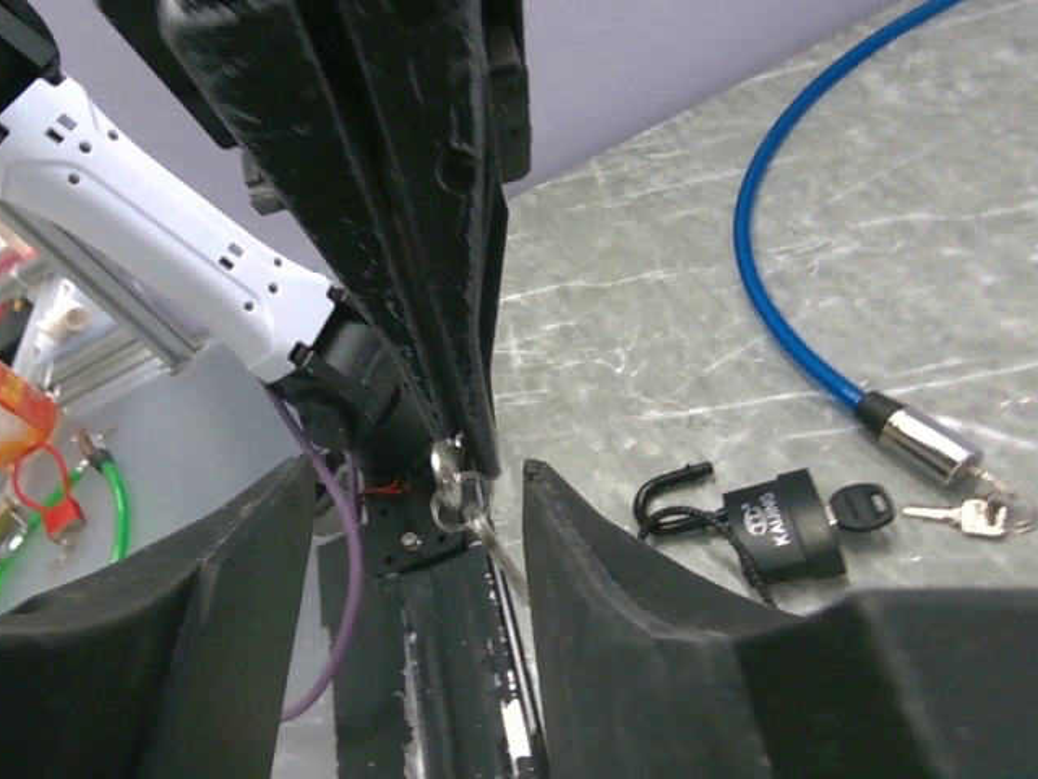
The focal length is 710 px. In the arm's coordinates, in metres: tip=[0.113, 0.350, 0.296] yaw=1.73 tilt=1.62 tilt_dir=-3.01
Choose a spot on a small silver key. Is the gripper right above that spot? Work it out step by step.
Small silver key: pixel (982, 518)
Going straight down, the gripper lands: below the picture
Offset right in the picture ≈ 0.171 m
Offset up in the picture ≈ 0.102 m
Picture right, in the arm's axes = (cos(yaw), sin(yaw)) = (cos(1.73), sin(1.73)) = (-0.159, 0.987)
Picture up, in the arm's axes = (-sin(yaw), cos(yaw)) = (-0.987, -0.159)
Move = offset right × picture right + offset up × picture up = 0.171 × (-0.159, 0.987) + 0.102 × (-0.987, -0.159) = (-0.128, 0.153) m
Goal = tip + move = (0.113, 0.350) + (-0.128, 0.153) = (-0.015, 0.503) m
Length of the move = √((-0.128)² + 0.153²) = 0.199 m
Lined up (within 0.02 m)? 0.199 ≥ 0.02, so no
